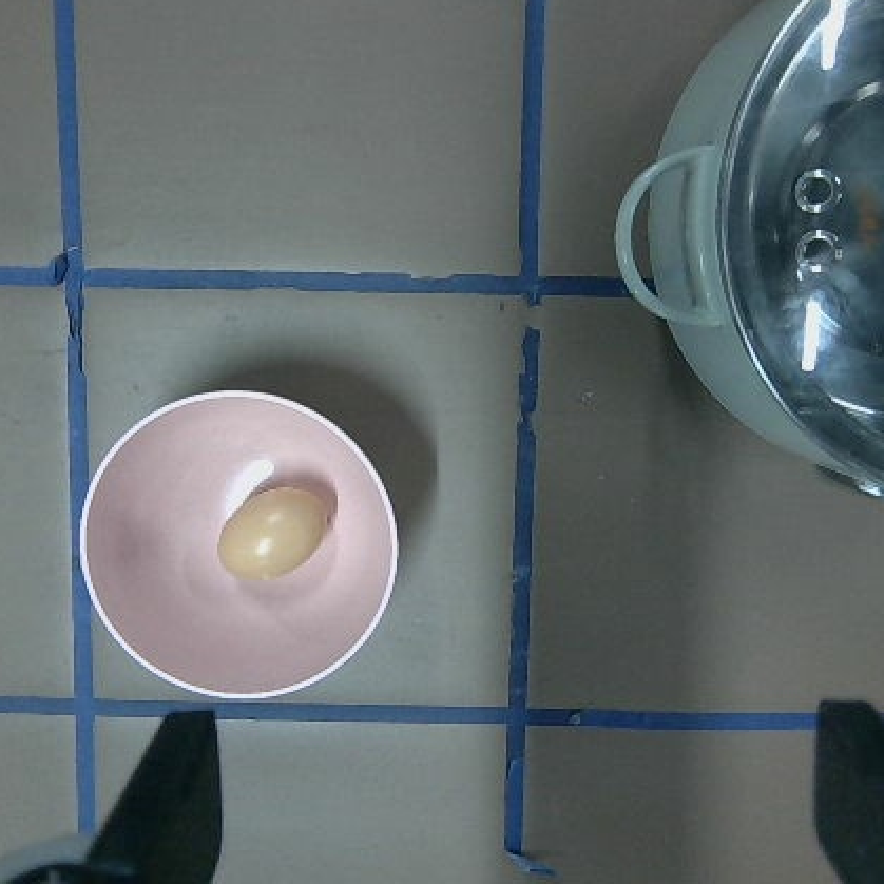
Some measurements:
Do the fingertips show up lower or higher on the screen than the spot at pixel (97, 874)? higher
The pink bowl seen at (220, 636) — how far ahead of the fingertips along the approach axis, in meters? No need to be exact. around 0.33 m
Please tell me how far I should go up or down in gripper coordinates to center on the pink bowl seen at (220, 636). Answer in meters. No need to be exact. down: 0.11 m
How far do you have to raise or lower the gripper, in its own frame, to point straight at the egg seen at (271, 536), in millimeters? down: 57 mm
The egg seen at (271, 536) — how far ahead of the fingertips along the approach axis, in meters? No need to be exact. around 0.32 m
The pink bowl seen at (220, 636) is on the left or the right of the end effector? left
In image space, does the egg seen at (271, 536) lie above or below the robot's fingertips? above
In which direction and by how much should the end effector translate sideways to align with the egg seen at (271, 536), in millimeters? left: 96 mm
